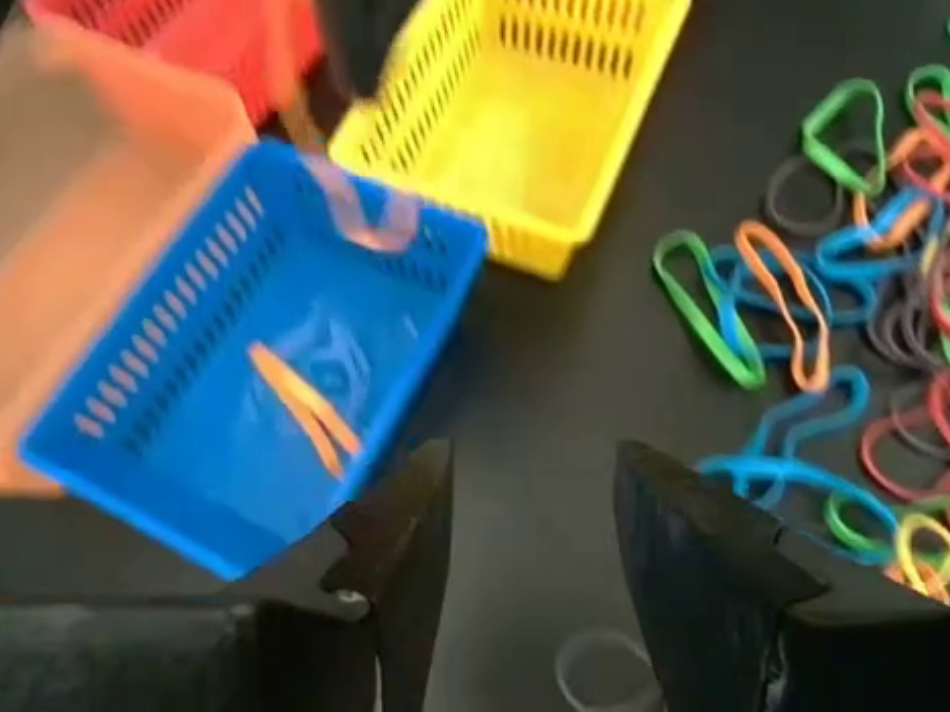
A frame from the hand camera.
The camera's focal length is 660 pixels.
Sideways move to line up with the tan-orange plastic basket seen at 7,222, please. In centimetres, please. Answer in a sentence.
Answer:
For the fingers to line up with the tan-orange plastic basket seen at 7,222, the hand should shift 24cm left.
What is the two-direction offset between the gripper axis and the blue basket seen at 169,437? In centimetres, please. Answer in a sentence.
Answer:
The sideways and vertical offset from the gripper's axis to the blue basket seen at 169,437 is 14cm left and 7cm down.
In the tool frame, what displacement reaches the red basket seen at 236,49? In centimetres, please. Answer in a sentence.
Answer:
In the gripper's own frame, the offset from the fingertips to the red basket seen at 236,49 is 12cm left, 8cm up and 23cm forward.
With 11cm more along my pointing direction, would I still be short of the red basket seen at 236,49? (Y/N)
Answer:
Y
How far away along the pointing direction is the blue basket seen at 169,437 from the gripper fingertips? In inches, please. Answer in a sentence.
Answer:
For the fingertips to be even with the blue basket seen at 169,437, the arm must advance 6in.
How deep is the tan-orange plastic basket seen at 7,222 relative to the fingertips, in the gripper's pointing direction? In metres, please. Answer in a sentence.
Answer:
Only counting the approach direction, the tan-orange plastic basket seen at 7,222 is forward of the fingertip plane by 0.22m.
